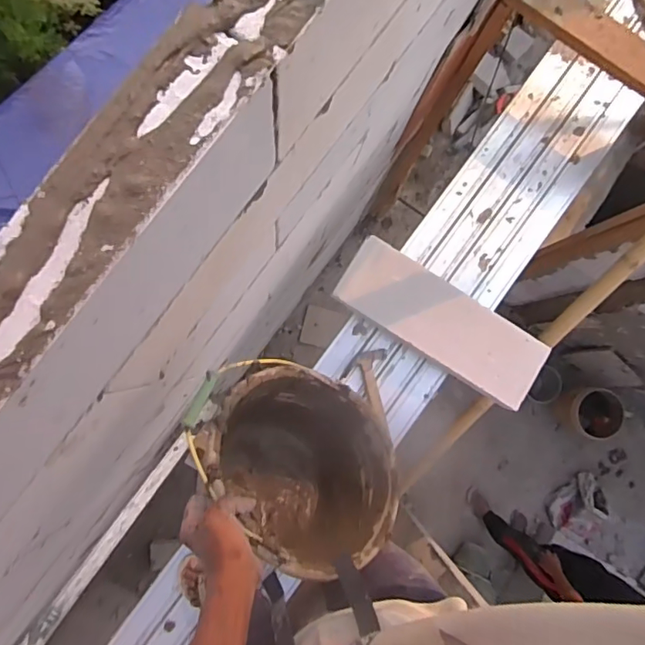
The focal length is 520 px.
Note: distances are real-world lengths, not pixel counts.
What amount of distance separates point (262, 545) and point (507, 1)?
1.462 meters

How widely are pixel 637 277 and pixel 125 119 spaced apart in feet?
7.004

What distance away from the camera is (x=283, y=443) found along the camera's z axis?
0.864m

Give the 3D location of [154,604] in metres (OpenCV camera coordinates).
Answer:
(-0.434, 0.730, 1.353)

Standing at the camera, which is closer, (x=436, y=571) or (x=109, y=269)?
(x=109, y=269)

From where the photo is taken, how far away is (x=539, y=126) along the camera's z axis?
1.540 meters

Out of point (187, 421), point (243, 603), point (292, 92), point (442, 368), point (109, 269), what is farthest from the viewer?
point (442, 368)

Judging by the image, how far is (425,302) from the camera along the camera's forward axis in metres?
1.390

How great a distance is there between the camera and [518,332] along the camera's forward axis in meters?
1.387

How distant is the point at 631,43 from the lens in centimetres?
134.1

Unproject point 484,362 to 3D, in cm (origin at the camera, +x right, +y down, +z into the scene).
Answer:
(43.4, 10.6, 139.6)

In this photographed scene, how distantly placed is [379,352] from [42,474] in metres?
0.973

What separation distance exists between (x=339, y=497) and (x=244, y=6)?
0.672 metres

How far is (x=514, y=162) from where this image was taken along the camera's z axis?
1.516m

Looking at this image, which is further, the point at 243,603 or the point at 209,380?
the point at 209,380

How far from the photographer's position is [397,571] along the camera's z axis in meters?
0.700

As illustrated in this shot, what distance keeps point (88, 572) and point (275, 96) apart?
1028 mm

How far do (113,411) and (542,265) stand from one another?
7.705 feet

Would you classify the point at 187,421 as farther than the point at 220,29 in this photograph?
Yes

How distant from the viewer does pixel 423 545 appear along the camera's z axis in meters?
2.257

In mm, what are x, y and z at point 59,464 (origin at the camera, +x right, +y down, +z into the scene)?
(-291, 157, 578)

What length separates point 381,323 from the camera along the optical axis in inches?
54.44

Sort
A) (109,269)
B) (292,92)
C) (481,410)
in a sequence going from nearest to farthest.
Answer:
(109,269), (292,92), (481,410)
